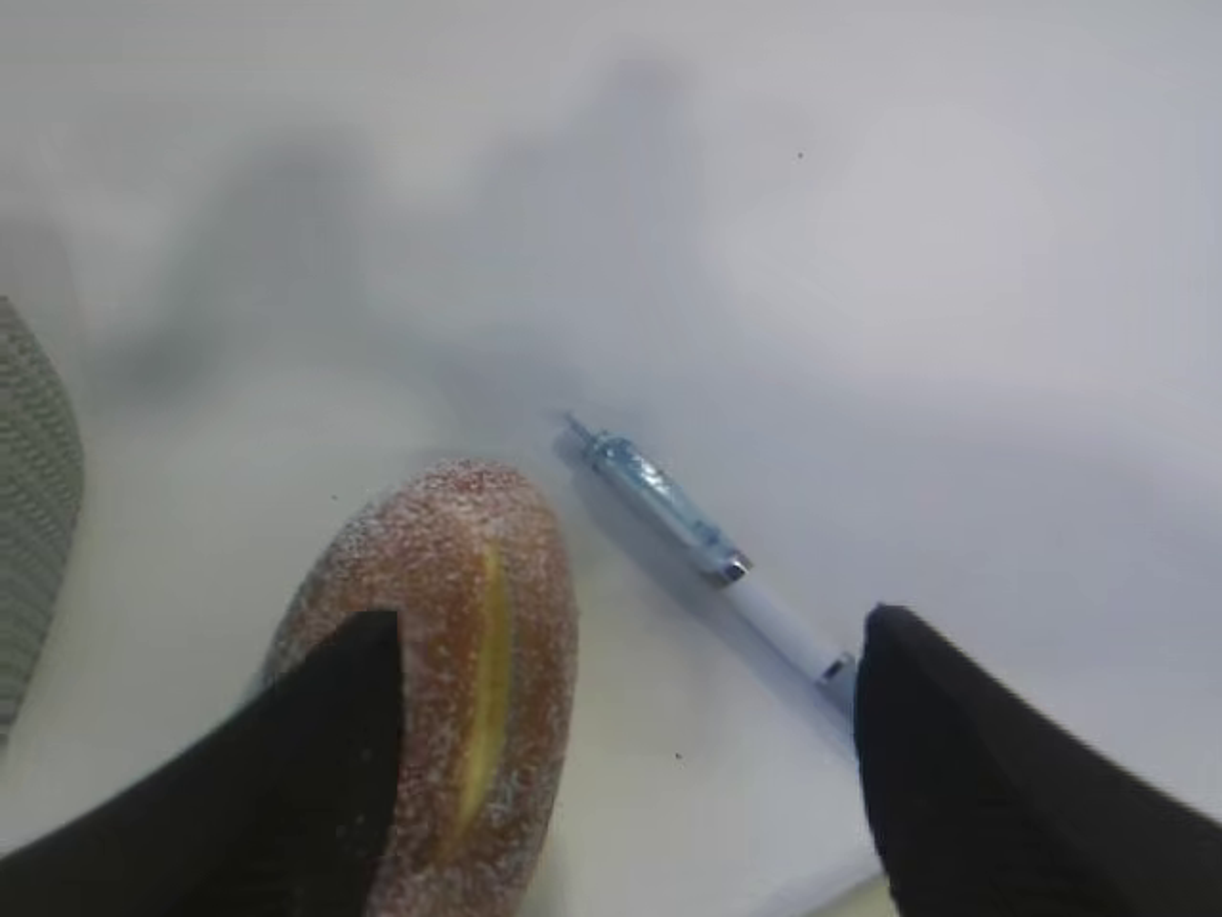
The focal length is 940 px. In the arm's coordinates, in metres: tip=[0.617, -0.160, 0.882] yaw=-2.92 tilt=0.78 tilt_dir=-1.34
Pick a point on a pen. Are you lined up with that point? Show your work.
Pen: at (692, 532)
Going straight down, the gripper lands at: (624, 751)
Error right in the image ~ 0.016 m
Error up in the image ~ 0.053 m
Image right, in the arm's axes = (cos(yaw), sin(yaw)) = (cos(-2.92), sin(-2.92)) = (-0.976, -0.220)
Image up, in the arm's axes = (-sin(yaw), cos(yaw)) = (0.220, -0.976)
Move = error right * image right + error up * image up = 0.016 * (-0.976, -0.220) + 0.053 * (0.220, -0.976) = (-0.004, -0.055) m
Goal = tip + move = (0.617, -0.160) + (-0.004, -0.055) = (0.613, -0.215) m
Distance to move = sqrt((-0.004)**2 + (-0.055)**2) = 0.055 m
Lined up (within 0.02 m)? 0.055 >= 0.02, so no
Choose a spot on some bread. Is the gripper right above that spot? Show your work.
Bread: at (466, 612)
Going straight down, the gripper lands at: (624, 751)
Error right in the image ~ -0.031 m
Error up in the image ~ 0.020 m
Image right, in the arm's axes = (cos(yaw), sin(yaw)) = (cos(-2.92), sin(-2.92)) = (-0.976, -0.220)
Image up, in the arm's axes = (-sin(yaw), cos(yaw)) = (0.220, -0.976)
Move = error right * image right + error up * image up = -0.031 * (-0.976, -0.220) + 0.020 * (0.220, -0.976) = (0.035, -0.013) m
Goal = tip + move = (0.617, -0.160) + (0.035, -0.013) = (0.652, -0.173) m
Distance to move = sqrt(0.035**2 + (-0.013)**2) = 0.037 m
Lined up (within 0.02 m)? 0.037 >= 0.02, so no
